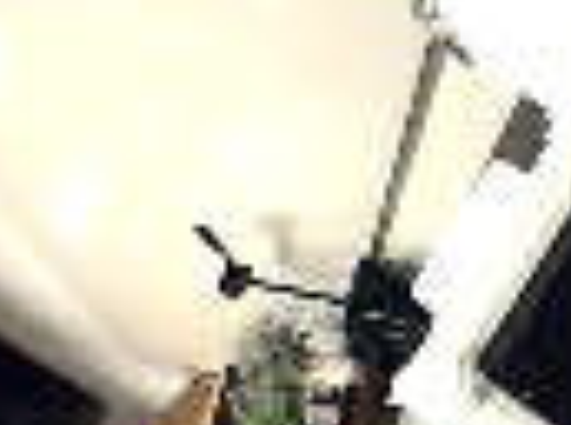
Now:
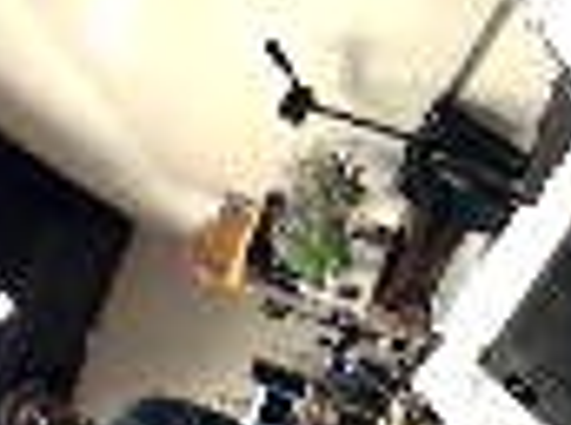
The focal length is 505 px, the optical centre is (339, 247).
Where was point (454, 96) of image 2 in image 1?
[377, 255]
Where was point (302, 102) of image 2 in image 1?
[240, 278]
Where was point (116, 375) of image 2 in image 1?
out of view
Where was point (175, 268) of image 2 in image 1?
out of view
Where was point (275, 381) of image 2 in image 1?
out of view
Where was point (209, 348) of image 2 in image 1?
out of view
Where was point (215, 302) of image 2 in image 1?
out of view
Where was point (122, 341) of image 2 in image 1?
out of view
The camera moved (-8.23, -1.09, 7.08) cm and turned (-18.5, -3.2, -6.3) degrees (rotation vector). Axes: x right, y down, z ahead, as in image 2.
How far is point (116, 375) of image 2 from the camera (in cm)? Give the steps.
In image 1: out of view, so can't triangulate
Depth by eye ≈ 640.4 cm
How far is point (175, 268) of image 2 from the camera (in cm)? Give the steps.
In image 1: out of view, so can't triangulate
Depth by eye ≈ 678.4 cm
